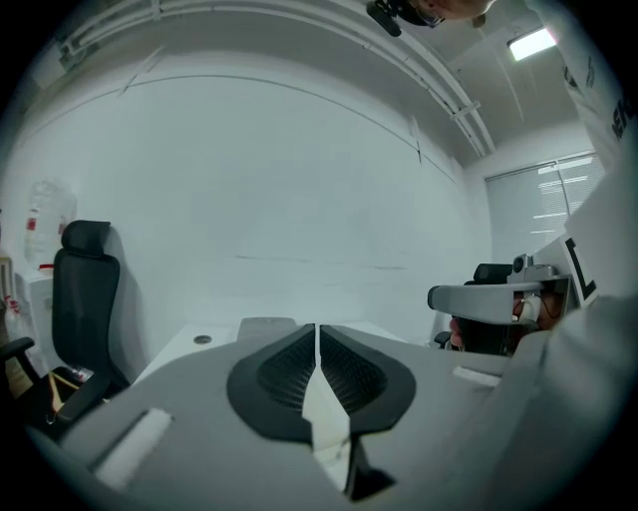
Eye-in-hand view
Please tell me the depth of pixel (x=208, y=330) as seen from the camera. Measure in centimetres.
47.7 centimetres
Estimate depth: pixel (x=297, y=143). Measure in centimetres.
67.7 centimetres
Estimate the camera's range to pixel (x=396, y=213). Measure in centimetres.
91.7 centimetres
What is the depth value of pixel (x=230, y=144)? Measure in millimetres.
554 millimetres
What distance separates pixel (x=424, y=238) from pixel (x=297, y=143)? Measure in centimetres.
109.7 centimetres
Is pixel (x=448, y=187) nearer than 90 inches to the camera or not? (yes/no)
Yes
